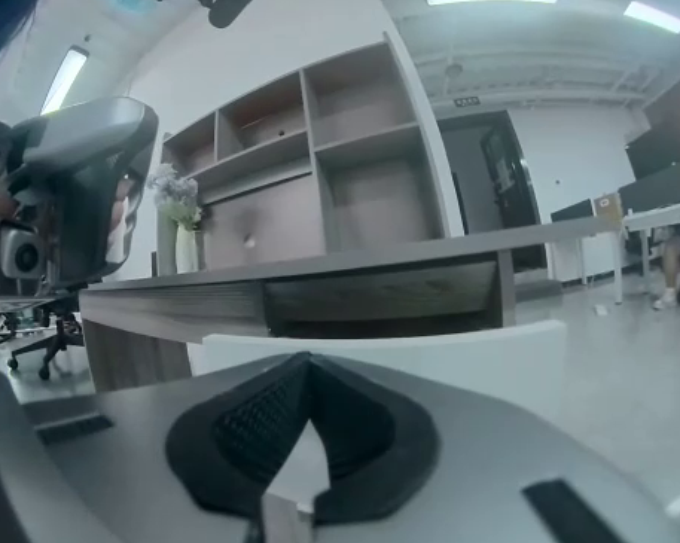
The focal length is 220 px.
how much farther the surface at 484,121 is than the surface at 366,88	2.14 meters
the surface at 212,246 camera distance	0.78 meters
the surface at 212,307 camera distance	0.28 meters
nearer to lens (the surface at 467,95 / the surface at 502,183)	the surface at 467,95
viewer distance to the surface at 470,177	3.08 meters
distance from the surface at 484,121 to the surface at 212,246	3.99 meters
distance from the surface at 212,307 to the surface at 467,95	3.45 meters
